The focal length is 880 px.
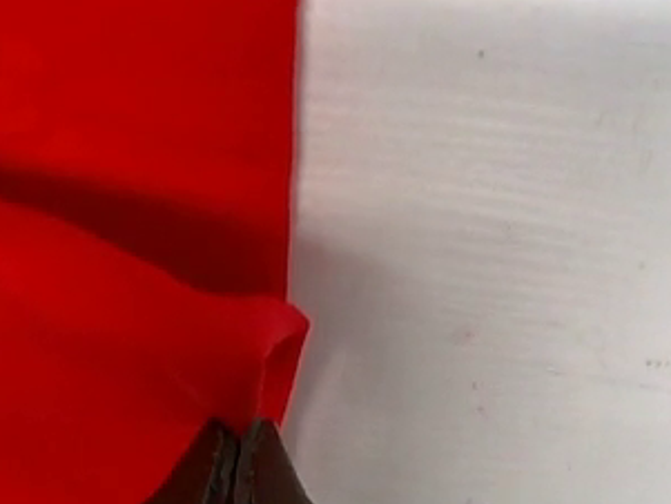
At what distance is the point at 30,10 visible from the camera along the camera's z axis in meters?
0.193

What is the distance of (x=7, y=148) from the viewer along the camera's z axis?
0.660 feet

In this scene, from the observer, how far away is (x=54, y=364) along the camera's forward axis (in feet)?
0.618

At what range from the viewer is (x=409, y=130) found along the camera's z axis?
0.674 ft

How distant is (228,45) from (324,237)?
0.050 metres

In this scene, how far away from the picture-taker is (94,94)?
0.197 meters

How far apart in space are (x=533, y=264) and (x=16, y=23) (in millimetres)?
131

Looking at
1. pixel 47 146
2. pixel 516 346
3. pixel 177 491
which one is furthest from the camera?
pixel 516 346

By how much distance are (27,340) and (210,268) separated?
1.77 inches

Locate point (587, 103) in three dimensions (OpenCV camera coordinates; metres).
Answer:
(0.055, -0.032, 0.201)

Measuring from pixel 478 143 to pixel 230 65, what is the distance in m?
0.059

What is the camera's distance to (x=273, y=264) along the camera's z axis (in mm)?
211

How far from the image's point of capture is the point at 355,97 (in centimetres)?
20.4

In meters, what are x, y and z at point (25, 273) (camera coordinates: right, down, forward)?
(-0.068, 0.005, 0.189)

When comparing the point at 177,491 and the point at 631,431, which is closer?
the point at 177,491

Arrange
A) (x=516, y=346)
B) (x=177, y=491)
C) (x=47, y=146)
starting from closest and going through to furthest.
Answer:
(x=177, y=491) < (x=47, y=146) < (x=516, y=346)

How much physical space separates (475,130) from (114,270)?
8.7 centimetres

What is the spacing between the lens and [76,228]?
19.8 centimetres

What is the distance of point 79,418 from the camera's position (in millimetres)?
197

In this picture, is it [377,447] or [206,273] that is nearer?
[206,273]

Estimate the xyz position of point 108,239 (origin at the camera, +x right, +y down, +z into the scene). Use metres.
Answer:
(-0.054, -0.003, 0.205)

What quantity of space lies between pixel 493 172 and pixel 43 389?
114 mm

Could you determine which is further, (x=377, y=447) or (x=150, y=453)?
(x=377, y=447)
